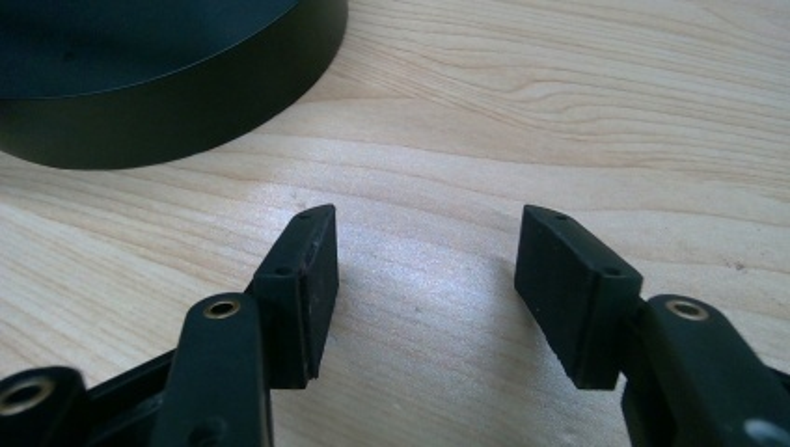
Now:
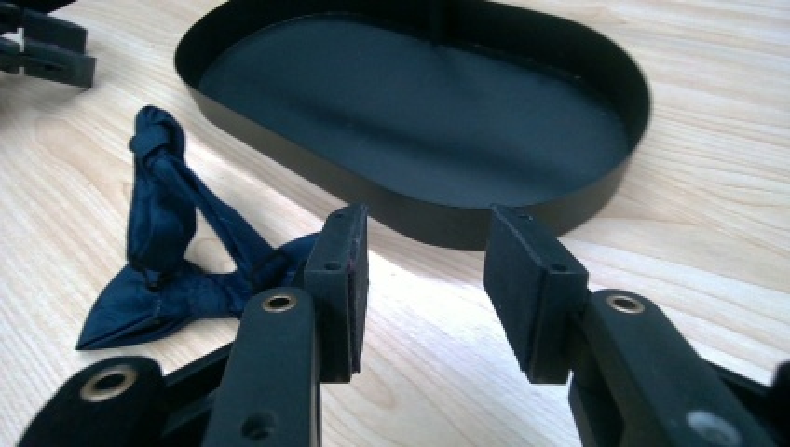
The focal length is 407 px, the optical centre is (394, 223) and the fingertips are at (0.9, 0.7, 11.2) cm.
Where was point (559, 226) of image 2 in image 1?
[250, 120]
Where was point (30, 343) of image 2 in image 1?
out of view
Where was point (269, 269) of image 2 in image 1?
out of view
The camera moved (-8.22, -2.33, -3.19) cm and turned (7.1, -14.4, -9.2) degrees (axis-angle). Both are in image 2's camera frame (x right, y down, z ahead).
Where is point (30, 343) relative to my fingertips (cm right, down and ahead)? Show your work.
Same point in image 1: out of view, so can't triangulate
Estimated depth ≈ 17.6 cm
Right of the camera ≈ -15.9 cm
Down from the camera ≈ 5.3 cm
Offset = (right, down, depth) − fingertips = (-15.9, 5.3, 17.6) − (0.9, 0.7, 11.2) = (-16.8, 4.6, 6.4) cm
Between the fingers? no
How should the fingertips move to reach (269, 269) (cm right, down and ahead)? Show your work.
Same point in image 1: out of view, so can't triangulate
Estimated depth ≈ 15.3 cm
Right of the camera = (x − centre x) × depth ÷ focal length = (269 − 394) × 15.3 ÷ 407 = -4.7 cm
Down from the camera = (y − centre y) × depth ÷ focal length = (269 − 223) × 15.3 ÷ 407 = 1.7 cm
Offset = (right, down, depth) − fingertips = (-4.7, 1.7, 15.3) − (0.9, 0.7, 11.2) = (-5.6, 1.0, 4.1) cm
Between the fingers? no
